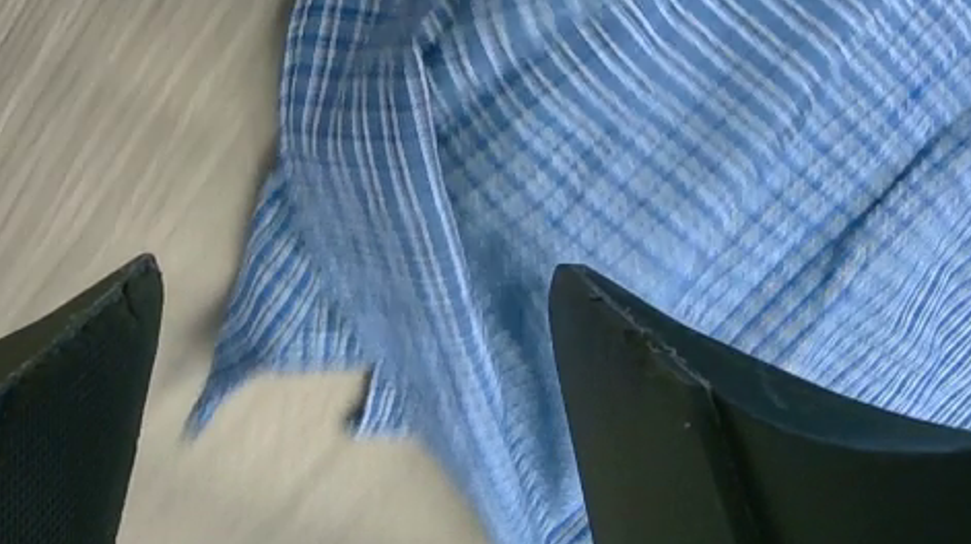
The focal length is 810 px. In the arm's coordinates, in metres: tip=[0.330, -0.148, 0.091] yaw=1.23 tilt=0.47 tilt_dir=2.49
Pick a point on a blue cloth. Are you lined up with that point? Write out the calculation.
Blue cloth: at (720, 69)
Spot straight below the gripper: (328, 153)
Error right in the image ≈ 0.103 m
Error up in the image ≈ 0.017 m
Image right, in the arm's axes = (cos(yaw), sin(yaw)) = (cos(1.23), sin(1.23)) = (0.334, 0.942)
Image up, in the arm's axes = (-sin(yaw), cos(yaw)) = (-0.942, 0.334)
Move = error right × image right + error up × image up = 0.103 × (0.334, 0.942) + 0.017 × (-0.942, 0.334) = (0.018, 0.103) m
Target = tip + move = (0.330, -0.148) + (0.018, 0.103) = (0.348, -0.045) m
Distance to move = √(0.018² + 0.103²) = 0.105 m
Lined up (within 0.02 m)? 0.105 ≥ 0.02, so no
